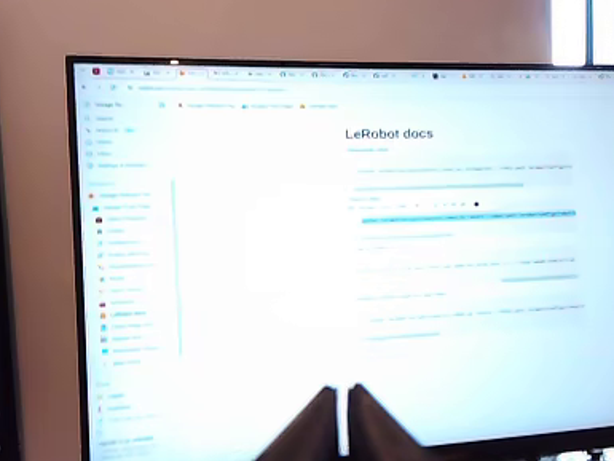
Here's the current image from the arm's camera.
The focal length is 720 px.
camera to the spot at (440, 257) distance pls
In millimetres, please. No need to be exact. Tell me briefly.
Approximately 578 mm.

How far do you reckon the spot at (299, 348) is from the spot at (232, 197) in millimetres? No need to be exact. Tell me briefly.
~127 mm

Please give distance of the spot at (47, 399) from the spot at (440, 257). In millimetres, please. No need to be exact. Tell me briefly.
My estimate is 353 mm.

